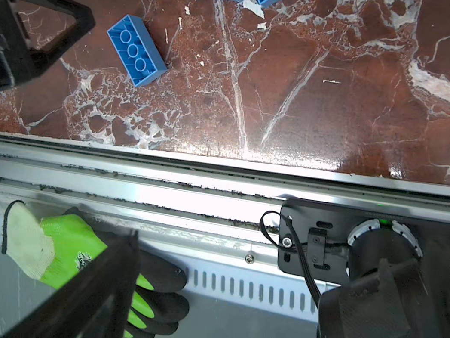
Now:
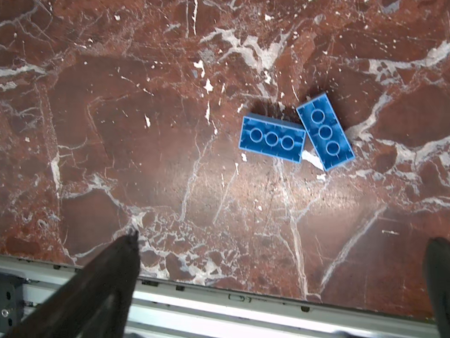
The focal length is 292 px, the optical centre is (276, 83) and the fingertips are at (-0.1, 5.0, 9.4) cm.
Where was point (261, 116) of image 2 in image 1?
out of view
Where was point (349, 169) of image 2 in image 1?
[289, 15]
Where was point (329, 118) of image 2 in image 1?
out of view
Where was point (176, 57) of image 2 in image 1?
out of view
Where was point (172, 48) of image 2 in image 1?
out of view
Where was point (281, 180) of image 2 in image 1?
[223, 32]
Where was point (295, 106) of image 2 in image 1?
out of view
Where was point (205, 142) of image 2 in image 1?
out of view
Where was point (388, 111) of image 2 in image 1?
out of view
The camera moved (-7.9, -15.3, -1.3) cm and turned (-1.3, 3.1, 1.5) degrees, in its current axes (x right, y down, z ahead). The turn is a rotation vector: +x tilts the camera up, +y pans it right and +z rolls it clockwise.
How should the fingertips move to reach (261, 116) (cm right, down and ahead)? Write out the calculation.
Match in image 1: out of view, so can't triangulate
Depth by eye ≈ 29.9 cm
Right of the camera ≈ -1.6 cm
Down from the camera ≈ 3.1 cm
From the fingertips = (right, down, depth) - fingertips = (-1.6, 3.1, 29.9) - (-0.1, 5.0, 9.4) = (-1.5, -1.9, 20.5) cm
Between the fingers? no
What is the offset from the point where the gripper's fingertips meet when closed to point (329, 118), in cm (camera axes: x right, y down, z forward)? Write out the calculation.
Match in image 1: out of view, so can't triangulate
Depth by eye ≈ 28.8 cm
Right of the camera ≈ 5.2 cm
Down from the camera ≈ 3.3 cm
From the fingertips = (right, down, depth) - fingertips = (5.2, 3.3, 28.8) - (-0.1, 5.0, 9.4) = (5.3, -1.7, 19.4) cm
Between the fingers? no
